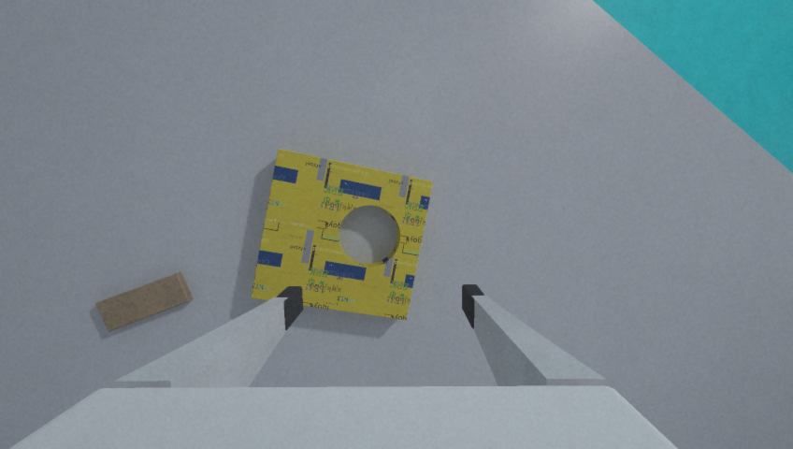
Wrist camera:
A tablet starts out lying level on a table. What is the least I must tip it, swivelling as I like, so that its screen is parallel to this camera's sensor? approx. 8 deg
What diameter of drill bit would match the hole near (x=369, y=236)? approx. 46mm
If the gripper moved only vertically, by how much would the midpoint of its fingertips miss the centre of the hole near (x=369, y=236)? approx. 24mm
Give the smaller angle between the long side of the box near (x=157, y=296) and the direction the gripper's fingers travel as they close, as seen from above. approx. 19 deg
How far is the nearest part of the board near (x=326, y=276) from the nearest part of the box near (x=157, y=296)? approx. 45mm
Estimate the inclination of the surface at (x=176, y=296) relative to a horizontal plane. approx. 0 deg
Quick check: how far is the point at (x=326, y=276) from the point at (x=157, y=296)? approx. 120mm
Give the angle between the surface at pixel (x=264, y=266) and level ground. approx. 0 deg
